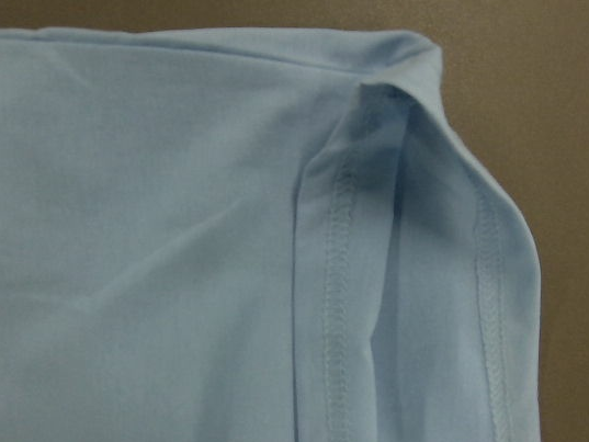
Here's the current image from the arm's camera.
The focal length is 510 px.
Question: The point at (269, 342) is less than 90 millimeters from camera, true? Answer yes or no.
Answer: No

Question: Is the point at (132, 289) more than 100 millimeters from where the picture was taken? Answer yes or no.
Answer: Yes

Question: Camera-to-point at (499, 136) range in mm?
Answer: 181 millimeters

